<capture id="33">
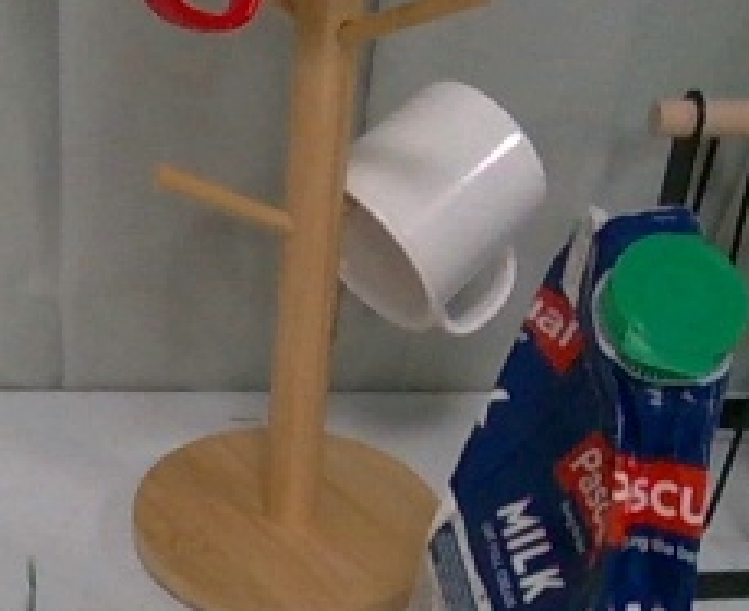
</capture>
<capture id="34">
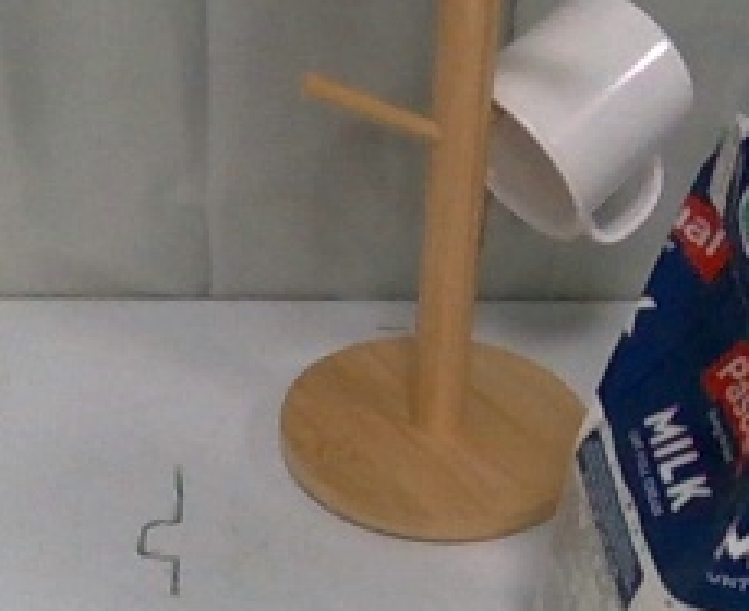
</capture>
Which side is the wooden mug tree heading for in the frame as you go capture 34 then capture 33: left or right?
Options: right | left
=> left
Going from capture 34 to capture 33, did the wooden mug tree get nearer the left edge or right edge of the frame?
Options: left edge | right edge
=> left edge
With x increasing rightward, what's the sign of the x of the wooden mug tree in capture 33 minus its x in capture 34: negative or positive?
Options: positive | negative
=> negative
